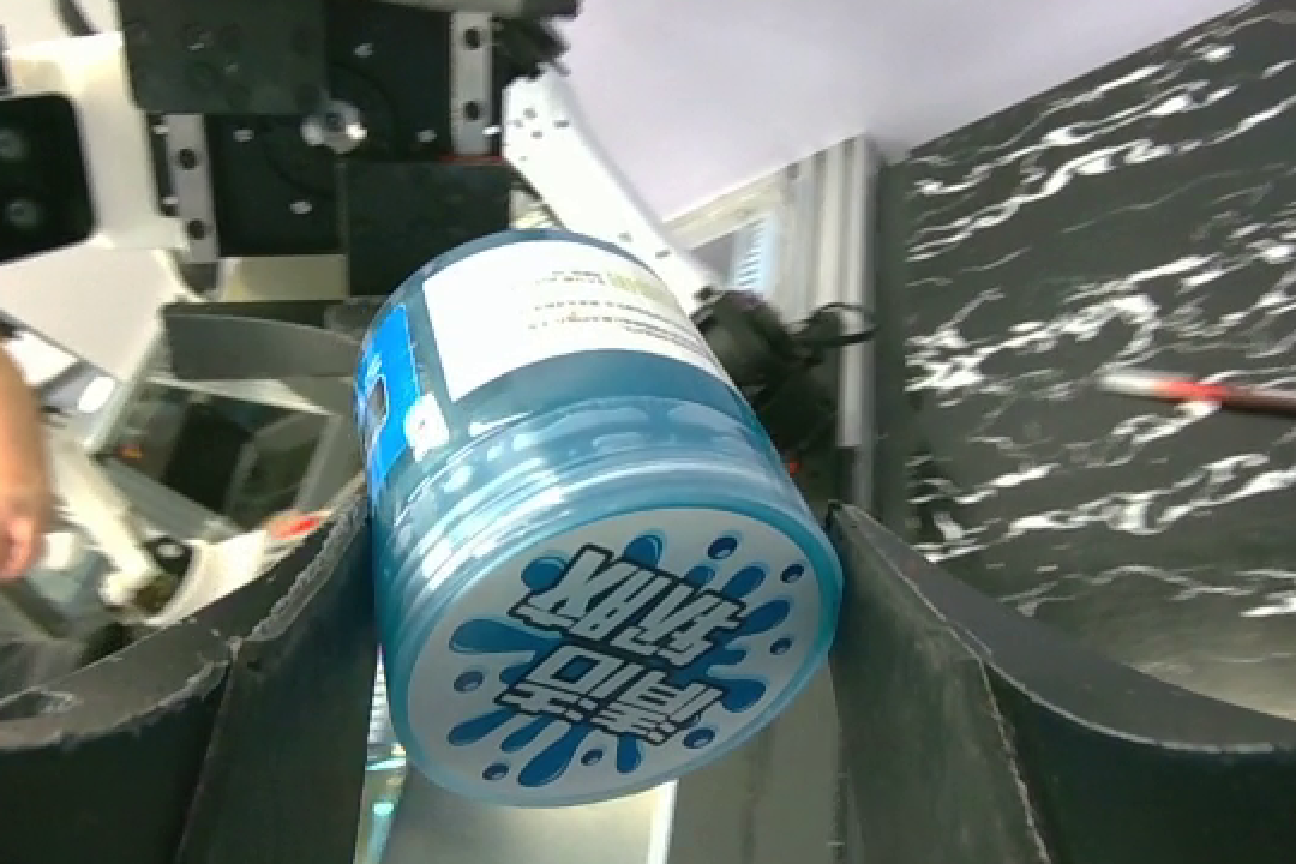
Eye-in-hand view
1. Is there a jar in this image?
Yes.
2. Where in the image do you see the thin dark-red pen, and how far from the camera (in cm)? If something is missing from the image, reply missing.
(1242, 394), 51 centimetres
